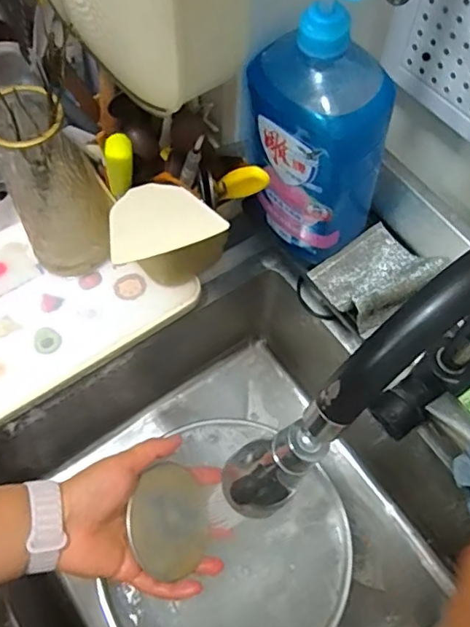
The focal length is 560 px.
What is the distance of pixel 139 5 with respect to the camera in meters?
0.331

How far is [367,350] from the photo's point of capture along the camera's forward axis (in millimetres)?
268

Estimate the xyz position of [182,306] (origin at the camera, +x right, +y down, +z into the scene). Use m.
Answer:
(-0.058, -0.008, 0.620)

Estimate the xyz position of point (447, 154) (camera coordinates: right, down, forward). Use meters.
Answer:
(0.231, -0.173, 0.596)

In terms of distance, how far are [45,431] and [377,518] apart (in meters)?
0.442

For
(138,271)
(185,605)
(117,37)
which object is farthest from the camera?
(138,271)

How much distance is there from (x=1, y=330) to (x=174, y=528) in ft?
0.946

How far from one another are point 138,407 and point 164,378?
0.179 ft

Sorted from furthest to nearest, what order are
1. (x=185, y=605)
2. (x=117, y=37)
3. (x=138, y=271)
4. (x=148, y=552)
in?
(x=138, y=271) > (x=185, y=605) > (x=148, y=552) > (x=117, y=37)

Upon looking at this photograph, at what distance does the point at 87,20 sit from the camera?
0.377 m

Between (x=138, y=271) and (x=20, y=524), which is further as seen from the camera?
(x=138, y=271)

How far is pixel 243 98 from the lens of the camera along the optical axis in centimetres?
45.7

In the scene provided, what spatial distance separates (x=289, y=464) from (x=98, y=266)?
1.264ft

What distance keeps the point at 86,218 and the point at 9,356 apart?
16.8cm

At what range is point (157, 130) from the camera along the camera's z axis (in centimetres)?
55.2

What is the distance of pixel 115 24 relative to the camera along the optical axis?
36.1 cm

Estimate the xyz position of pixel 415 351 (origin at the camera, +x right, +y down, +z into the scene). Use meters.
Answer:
(0.086, 0.018, 0.262)

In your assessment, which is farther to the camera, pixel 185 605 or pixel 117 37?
pixel 185 605

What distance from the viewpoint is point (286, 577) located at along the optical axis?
1.714 feet

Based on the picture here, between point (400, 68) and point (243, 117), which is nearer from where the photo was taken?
point (243, 117)

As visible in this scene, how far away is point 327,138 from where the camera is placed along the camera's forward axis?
15.99 inches

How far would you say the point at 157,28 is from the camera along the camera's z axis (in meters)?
0.340

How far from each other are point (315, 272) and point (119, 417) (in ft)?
1.217
